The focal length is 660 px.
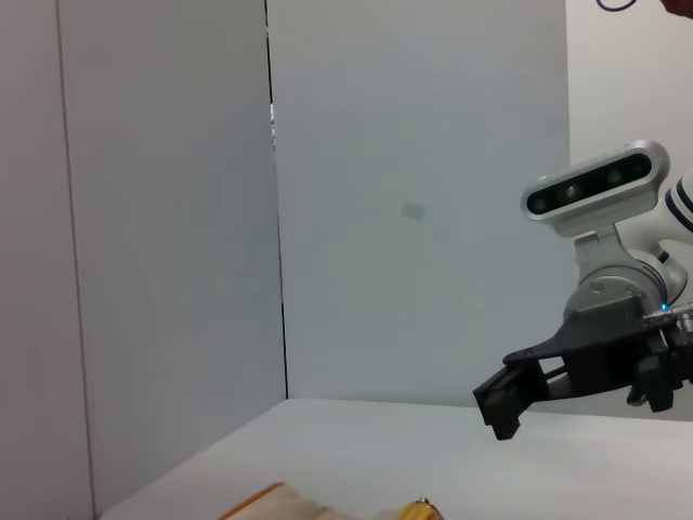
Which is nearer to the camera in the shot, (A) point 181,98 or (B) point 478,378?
(A) point 181,98

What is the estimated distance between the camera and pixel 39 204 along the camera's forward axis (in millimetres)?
575

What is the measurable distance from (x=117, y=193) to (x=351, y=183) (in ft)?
1.295

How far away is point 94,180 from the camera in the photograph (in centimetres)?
63.9

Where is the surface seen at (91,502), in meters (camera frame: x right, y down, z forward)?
(-0.231, 0.223, 0.621)

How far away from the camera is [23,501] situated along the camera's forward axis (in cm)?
55.1

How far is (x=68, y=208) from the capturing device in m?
0.607

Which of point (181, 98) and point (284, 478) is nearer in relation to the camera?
point (284, 478)

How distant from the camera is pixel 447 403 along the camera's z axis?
0.950 meters

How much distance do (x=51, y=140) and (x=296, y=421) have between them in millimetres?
481

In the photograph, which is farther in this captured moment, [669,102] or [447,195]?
[669,102]

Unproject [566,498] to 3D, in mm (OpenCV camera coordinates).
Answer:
(211, 219, 619)

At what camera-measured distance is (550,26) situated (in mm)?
878

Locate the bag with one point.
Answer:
[283,504]

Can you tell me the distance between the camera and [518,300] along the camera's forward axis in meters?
0.915

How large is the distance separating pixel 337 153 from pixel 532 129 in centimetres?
27.7

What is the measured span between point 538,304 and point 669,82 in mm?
809

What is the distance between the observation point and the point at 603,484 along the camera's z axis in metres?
0.645
